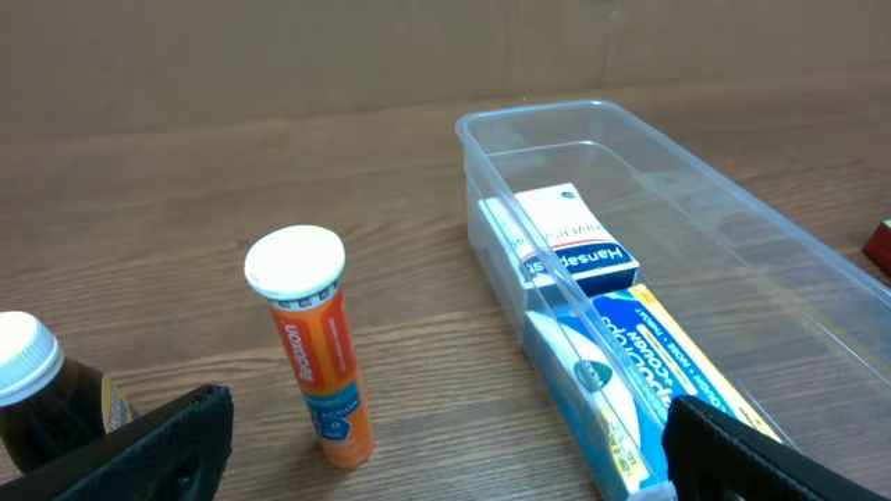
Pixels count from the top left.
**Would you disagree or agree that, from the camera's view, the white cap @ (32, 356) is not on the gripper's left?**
disagree

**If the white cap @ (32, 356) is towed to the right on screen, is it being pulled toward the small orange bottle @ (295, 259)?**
yes

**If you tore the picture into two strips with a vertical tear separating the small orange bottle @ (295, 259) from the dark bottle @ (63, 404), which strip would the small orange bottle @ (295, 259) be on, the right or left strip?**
right

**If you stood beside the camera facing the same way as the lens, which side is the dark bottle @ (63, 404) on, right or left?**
left

